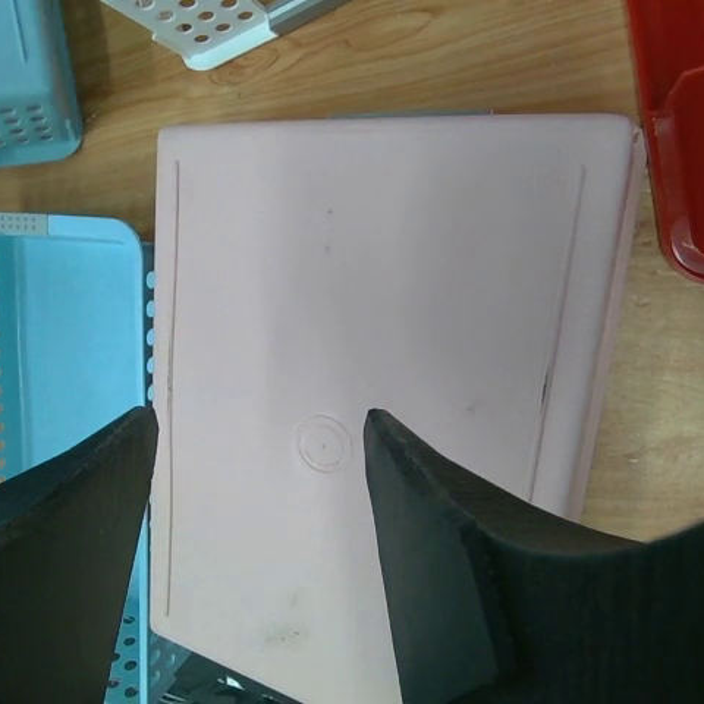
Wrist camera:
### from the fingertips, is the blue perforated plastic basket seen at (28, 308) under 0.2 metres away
nope

